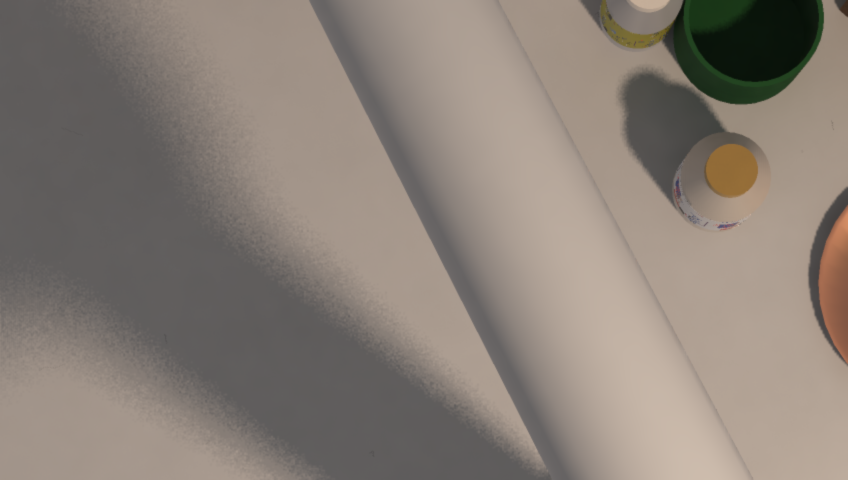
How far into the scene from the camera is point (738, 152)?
79.02 inches

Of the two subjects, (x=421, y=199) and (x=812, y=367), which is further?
(x=812, y=367)

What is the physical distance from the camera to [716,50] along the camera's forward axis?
2.12 meters

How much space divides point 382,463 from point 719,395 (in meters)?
0.21

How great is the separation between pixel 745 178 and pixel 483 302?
1.711 ft

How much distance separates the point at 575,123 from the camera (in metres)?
2.12

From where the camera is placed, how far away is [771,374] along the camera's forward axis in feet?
6.92

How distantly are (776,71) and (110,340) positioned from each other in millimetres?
437

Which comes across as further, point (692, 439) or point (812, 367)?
point (812, 367)

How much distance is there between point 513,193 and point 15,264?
2.198ft

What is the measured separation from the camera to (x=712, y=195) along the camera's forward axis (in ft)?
6.64

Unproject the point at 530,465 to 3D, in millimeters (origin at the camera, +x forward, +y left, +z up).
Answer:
(2106, -64, -136)

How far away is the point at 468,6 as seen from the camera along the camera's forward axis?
1552 millimetres

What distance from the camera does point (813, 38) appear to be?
2.06m

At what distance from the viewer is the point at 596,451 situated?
147.0 cm

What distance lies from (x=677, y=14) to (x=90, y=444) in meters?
0.44

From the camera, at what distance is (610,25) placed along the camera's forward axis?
81.93 inches

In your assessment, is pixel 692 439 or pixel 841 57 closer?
pixel 692 439

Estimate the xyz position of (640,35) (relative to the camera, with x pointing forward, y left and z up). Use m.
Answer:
(2.058, -0.128, 0.121)

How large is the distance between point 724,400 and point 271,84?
336 mm

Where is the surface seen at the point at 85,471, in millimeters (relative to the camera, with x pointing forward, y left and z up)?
(2105, 204, -140)
